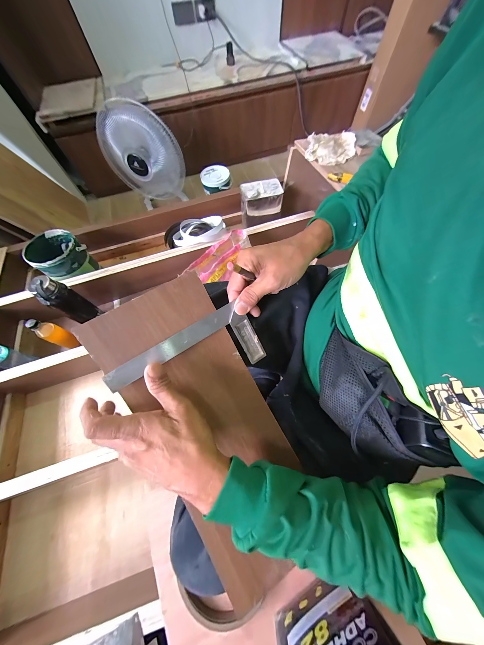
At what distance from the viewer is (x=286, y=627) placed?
32.9 centimetres

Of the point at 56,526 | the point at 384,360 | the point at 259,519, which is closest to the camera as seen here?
the point at 259,519

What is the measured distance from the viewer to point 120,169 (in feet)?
3.671

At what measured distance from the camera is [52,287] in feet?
2.032

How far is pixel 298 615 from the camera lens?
0.332 metres

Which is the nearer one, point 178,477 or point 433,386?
point 433,386

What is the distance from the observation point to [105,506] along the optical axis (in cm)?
57.5

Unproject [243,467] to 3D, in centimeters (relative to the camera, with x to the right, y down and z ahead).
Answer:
(0.2, 16.3, 23.1)

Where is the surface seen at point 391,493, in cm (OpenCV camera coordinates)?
(17.1, 19.6, 23.6)

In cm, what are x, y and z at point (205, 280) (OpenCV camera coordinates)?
(-11.0, -12.9, 62.9)

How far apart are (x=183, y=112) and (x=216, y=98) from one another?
0.651 feet

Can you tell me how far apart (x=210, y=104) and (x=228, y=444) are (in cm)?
169.2

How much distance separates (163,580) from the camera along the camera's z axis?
0.393 metres

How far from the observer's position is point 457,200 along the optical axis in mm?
163

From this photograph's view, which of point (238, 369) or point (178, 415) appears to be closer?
point (178, 415)

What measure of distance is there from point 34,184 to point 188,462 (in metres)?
1.741

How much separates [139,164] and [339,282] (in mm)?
1158

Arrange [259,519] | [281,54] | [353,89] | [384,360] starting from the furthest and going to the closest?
[353,89]
[281,54]
[384,360]
[259,519]

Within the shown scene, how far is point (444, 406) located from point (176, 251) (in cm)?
81.9

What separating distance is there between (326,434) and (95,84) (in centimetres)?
176.9

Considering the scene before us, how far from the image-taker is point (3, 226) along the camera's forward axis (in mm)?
904

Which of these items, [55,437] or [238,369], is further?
[55,437]

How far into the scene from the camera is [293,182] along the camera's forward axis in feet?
2.793
